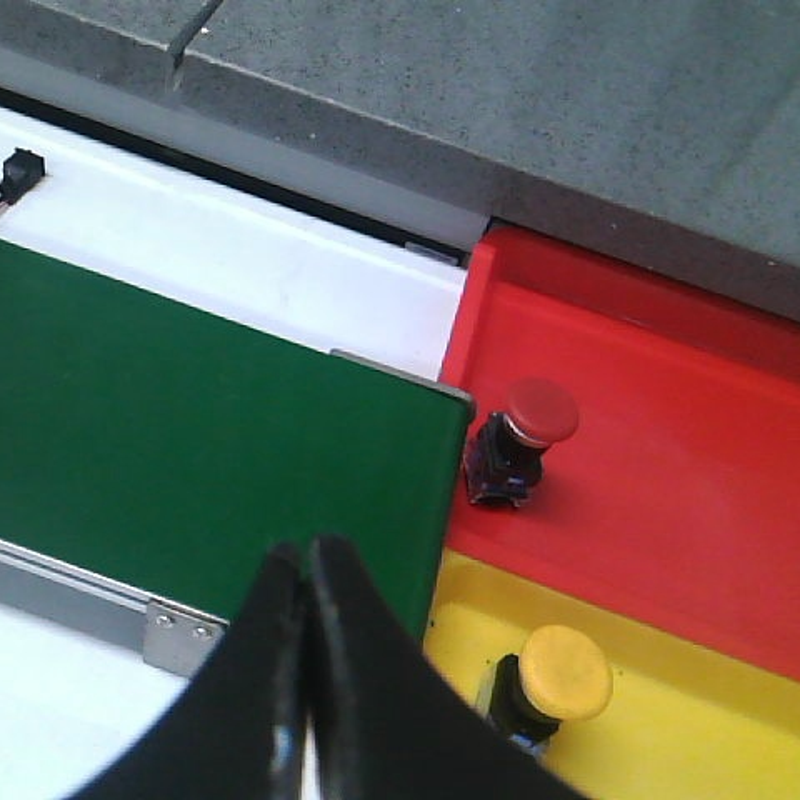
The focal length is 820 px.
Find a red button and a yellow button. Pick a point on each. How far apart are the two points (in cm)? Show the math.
Red button: at (542, 409), depth ≈ 41.2 cm
Yellow button: at (567, 684), depth ≈ 33.1 cm
Difference across the image ≈ 10.8 cm
Depth difference = 41.2 - 33.1 = 8.1 cm
Total distance = √(difference across the image² + depth difference²) = √(10.8² + 8.1²) = 13.5 cm
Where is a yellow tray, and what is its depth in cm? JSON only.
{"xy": [697, 724], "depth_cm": 40.9}
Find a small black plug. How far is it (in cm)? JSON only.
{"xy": [24, 170], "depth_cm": 53.7}
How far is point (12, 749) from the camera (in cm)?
34.9
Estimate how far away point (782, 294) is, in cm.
51.4
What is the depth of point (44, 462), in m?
0.355
